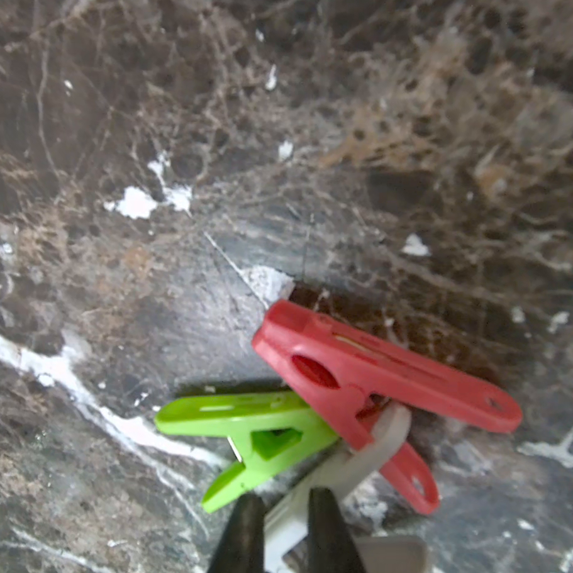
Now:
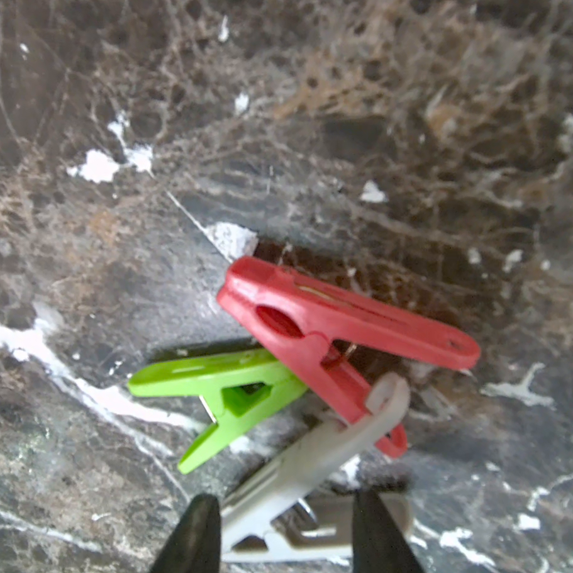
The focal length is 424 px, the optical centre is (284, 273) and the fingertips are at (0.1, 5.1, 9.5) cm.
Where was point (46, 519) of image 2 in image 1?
[61, 541]
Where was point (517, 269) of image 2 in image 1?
[563, 331]
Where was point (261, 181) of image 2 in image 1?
[301, 227]
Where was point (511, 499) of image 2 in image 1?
[543, 559]
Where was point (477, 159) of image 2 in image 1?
[526, 220]
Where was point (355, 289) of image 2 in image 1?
[392, 340]
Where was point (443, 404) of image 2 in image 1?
[477, 459]
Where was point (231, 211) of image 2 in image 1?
[268, 254]
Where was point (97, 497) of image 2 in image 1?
[115, 524]
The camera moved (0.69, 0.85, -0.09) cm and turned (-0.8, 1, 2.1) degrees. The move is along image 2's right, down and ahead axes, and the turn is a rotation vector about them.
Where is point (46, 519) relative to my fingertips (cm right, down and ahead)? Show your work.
In image 1: (61, 541)
Lens distortion: small
Corrected for the turn = (61, 541) rotated by (0.8, -1, -2.1) degrees = (63, 543)
Shift in y = 543 − 519 = 24 px
Pixels from centre = 543 − 273 = 270 px
Depth = (focal length × move down − pixels from centre × move ahead) / shift = (424 × 0.85 − 270 × (-0.09)) / 24 = (360.4 − (-24.3)) / 24 = 384.7 / 24 = 16.0 cm
Right of the camera ≈ -9.0 cm
Down from the camera ≈ 8.7 cm
From the fingertips = (right, down, depth) − fingertips = (-9.0, 8.7, 16.0) − (0.1, 5.1, 9.5) = (-9.1, 3.6, 6.5) cm
If I closed now, would that point be between the fingertips? no
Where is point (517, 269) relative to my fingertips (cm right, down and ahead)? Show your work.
In image 1: (563, 331)
Lens distortion: small
Corrected for the turn = (563, 331) rotated by (0.8, -1, -2.1) degrees = (554, 314)
Shift in y = 314 − 269 = 45 px
Pixels from centre = 314 − 273 = 41 px
Depth = (focal length × move down − pixels from centre × move ahead) / shift = (424 × 0.85 − 41 × (-0.09)) / 45 = (360.4 − (-3.69)) / 45 = 364.09 / 45 = 8.1 cm
Right of the camera = (x − centre x) × depth / focal length = (517 − 284) × 8.1 / 424 = 4.5 cm
Down from the camera = (y − centre y) × depth / focal length = (269 − 273) × 8.1 / 424 = -0.1 cm
From the fingertips = (right, down, depth) − fingertips = (4.5, -0.1, 8.1) − (0.1, 5.1, 9.5) = (4.4, -5.2, -1.4) cm
If I closed now, would that point be between the fingertips? no
